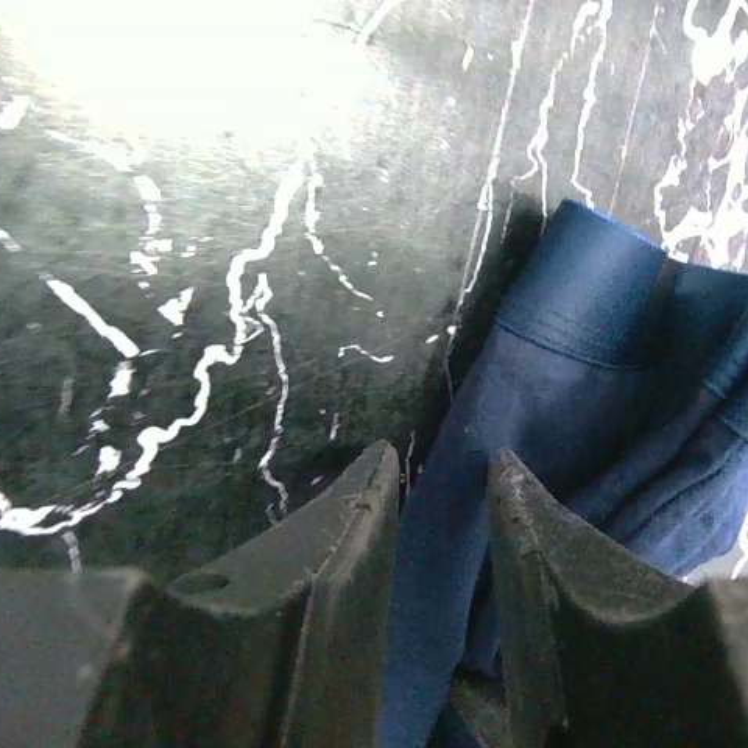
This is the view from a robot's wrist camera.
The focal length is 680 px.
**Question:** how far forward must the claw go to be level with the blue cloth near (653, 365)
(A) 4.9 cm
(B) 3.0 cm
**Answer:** (B) 3.0 cm

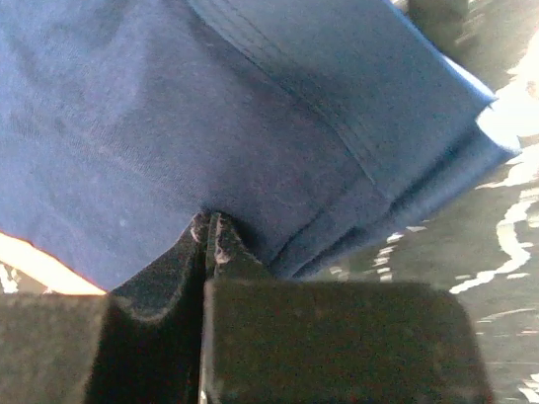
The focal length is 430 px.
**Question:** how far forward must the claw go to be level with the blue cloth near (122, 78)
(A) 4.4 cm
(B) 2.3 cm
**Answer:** (B) 2.3 cm

